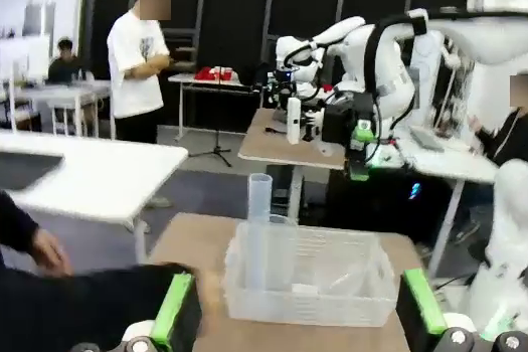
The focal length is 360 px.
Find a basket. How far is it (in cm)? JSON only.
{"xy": [327, 278], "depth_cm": 71.4}
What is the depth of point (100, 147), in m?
1.298
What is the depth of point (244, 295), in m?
0.542
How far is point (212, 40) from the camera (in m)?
4.566
